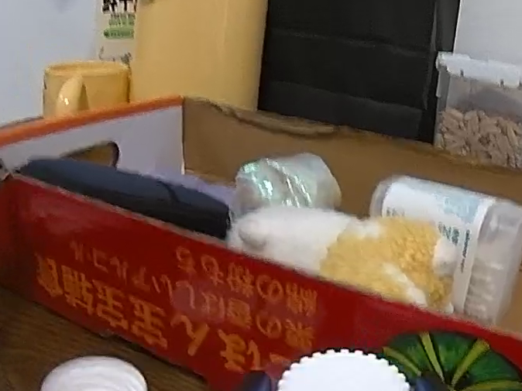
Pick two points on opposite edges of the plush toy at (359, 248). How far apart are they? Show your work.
Real span ≈ 11.2 cm
Edges: (236, 221), (454, 270)
Span in pixels = √((454 - 236)² + (270 - 221)²) = 223 px
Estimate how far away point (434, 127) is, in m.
0.623
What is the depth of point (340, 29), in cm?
59.9
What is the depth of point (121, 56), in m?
0.641
